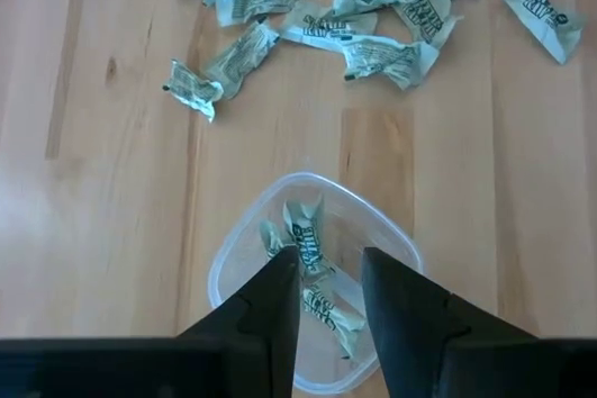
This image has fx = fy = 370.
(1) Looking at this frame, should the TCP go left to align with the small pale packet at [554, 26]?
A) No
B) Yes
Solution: A
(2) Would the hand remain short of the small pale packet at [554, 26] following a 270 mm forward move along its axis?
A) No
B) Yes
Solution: A
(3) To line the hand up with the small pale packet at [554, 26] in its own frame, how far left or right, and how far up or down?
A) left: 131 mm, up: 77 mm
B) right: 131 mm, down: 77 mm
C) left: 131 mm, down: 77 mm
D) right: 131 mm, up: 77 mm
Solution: D
